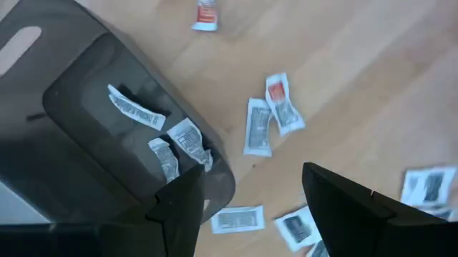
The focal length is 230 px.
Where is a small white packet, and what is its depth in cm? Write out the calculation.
Position in the image: (290, 121)
Opposite edges: (271, 75), (293, 130)
Apparent size = sqrt((293 - 271)^2 + (130 - 75)^2) = 59 px
Real size ≈ 6.3 cm
Distance = focal length * real size / apparent size = 230 * 6.3 / 59 = 24.6 cm
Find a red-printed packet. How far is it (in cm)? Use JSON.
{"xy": [205, 24], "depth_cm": 21.9}
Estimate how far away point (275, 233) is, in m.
0.282
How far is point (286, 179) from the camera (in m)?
0.264
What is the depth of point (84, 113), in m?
0.242
